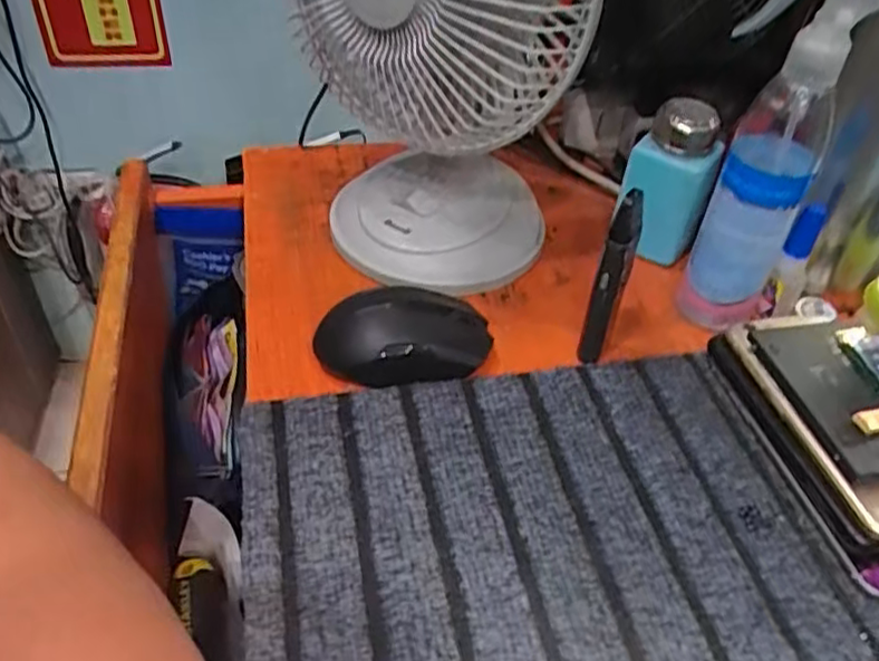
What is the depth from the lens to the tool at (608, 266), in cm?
39.6
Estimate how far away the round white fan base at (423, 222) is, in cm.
50.3
